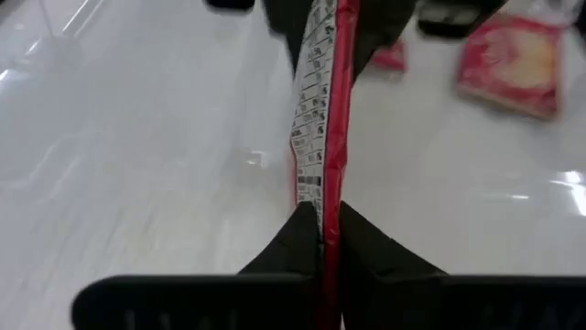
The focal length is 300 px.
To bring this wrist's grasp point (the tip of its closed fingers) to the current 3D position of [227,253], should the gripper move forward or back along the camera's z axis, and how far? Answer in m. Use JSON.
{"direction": "forward", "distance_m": 0.111}

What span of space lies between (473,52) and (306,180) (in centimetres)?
34.1

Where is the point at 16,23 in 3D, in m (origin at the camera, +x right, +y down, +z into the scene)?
(-0.311, -0.161, 0.329)

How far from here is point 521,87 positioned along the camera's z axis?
0.315 meters

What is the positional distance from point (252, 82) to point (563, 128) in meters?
0.331

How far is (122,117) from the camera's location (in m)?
0.276

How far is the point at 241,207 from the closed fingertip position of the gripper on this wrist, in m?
0.141

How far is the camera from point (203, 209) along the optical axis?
0.237 meters

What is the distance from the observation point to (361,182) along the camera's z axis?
25.9cm

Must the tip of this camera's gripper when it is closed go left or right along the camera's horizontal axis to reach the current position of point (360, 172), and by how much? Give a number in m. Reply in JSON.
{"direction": "right", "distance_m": 0.048}

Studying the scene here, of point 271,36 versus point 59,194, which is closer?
point 59,194

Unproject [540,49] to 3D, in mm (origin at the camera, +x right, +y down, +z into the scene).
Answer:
(290, -140, 347)

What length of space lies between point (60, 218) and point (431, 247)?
288 millimetres

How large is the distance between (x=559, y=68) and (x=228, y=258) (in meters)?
0.409

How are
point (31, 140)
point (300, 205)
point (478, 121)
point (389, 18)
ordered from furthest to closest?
point (478, 121)
point (31, 140)
point (389, 18)
point (300, 205)

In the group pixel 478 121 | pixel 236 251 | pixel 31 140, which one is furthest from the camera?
pixel 478 121

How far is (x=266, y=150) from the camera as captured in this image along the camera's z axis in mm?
269

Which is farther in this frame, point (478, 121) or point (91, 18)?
point (91, 18)

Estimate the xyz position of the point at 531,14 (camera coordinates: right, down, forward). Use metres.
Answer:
(0.337, -0.219, 0.419)

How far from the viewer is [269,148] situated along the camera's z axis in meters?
0.270

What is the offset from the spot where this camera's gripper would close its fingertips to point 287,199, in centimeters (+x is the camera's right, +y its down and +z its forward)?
(-1.6, 0.7, 13.7)

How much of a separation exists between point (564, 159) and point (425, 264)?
1.073ft

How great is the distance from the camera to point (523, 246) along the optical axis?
0.786 ft

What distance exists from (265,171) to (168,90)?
136 mm

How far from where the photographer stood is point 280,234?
78mm

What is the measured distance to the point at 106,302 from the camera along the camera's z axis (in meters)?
0.034

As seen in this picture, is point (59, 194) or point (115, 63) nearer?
point (59, 194)
